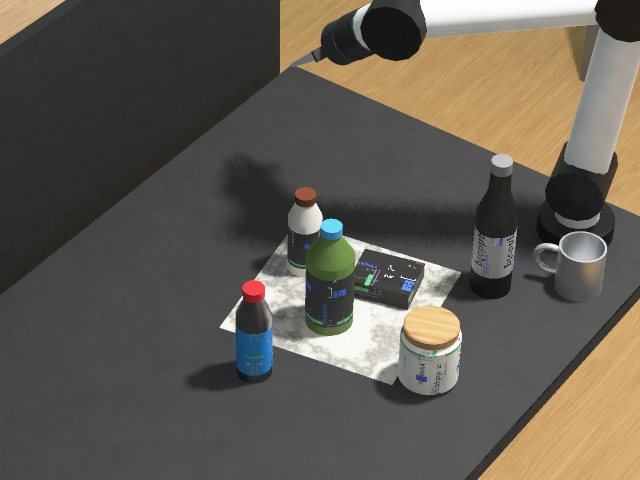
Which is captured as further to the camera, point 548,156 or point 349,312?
point 548,156

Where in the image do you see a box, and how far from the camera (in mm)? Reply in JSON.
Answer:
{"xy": [387, 278], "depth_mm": 2919}

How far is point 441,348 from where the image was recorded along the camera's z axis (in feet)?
8.933

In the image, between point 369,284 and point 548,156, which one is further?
point 548,156

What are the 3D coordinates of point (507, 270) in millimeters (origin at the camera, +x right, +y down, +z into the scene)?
(268, 44, 2906)

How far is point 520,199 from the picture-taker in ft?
10.190

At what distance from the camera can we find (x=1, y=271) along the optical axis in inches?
116.50

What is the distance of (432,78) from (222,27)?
1.556 metres

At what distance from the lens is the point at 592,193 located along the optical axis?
293.2 centimetres

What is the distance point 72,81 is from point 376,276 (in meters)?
0.518

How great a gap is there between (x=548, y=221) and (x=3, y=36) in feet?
5.371

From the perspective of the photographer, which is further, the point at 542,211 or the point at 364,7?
the point at 542,211

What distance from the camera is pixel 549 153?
14.745ft

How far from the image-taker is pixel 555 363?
2.834 m

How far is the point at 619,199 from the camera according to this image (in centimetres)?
437.7

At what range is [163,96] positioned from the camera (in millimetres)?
3136

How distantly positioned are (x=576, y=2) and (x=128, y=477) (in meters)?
0.870

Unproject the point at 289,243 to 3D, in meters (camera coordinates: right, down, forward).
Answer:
(-0.044, 0.005, 2.937)

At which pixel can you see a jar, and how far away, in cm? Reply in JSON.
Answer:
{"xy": [429, 350], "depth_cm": 272.5}
